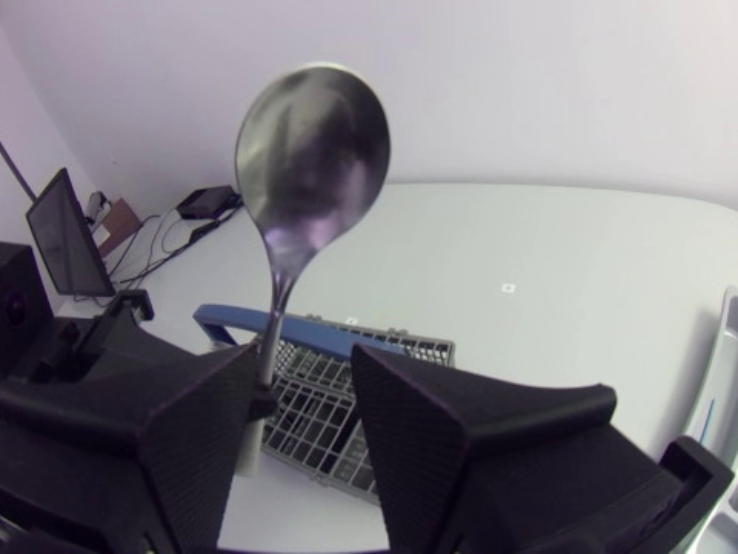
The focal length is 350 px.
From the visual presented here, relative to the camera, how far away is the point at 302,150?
0.088 m

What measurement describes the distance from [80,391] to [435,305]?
0.470 metres

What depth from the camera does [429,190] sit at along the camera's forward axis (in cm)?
71.1

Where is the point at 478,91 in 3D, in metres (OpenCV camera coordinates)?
(0.209, -0.322, 0.541)

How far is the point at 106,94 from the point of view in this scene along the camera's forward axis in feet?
3.398

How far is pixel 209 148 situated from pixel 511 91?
0.935 meters

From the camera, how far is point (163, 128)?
1049 mm

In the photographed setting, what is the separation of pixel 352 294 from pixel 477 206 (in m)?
0.280

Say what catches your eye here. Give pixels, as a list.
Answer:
- stem (274, 308)

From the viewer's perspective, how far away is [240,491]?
0.357m

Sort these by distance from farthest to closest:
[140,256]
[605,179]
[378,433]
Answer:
1. [140,256]
2. [605,179]
3. [378,433]

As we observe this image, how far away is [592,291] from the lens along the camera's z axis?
40.4cm

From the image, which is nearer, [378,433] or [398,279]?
[378,433]

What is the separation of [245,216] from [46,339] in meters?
0.892

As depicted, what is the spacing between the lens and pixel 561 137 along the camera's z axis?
1.718 ft

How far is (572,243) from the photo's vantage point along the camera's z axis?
1.554ft

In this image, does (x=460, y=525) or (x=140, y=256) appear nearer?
(x=460, y=525)

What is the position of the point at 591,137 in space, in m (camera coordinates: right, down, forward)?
(0.406, -0.232, 0.493)
